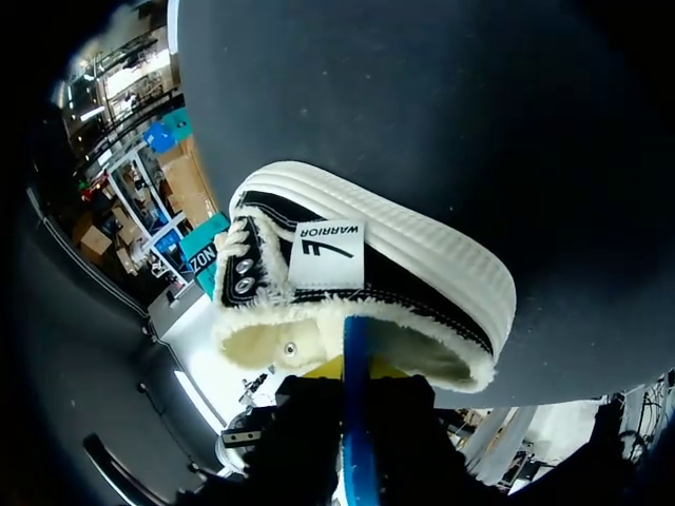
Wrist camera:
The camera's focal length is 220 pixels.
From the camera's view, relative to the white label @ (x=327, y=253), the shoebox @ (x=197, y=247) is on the left.
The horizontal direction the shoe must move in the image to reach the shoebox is left.
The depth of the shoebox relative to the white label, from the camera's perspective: farther.
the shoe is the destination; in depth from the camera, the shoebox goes closer
